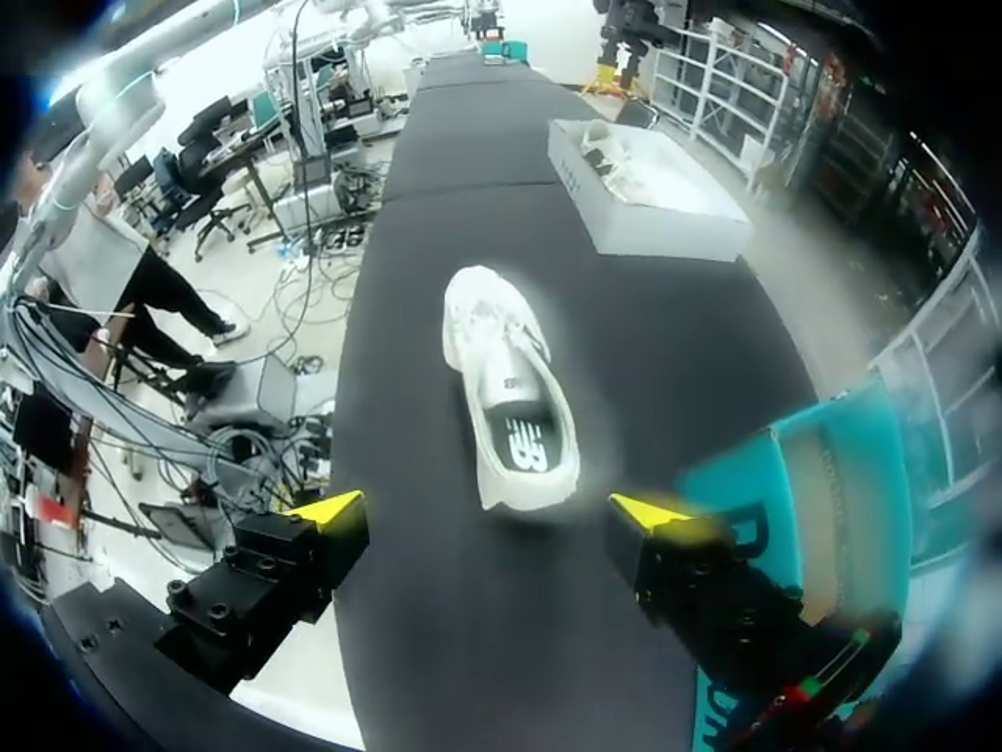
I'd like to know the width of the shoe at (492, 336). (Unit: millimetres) ~76 mm.
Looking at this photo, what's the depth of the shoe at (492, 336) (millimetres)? ~301 mm.
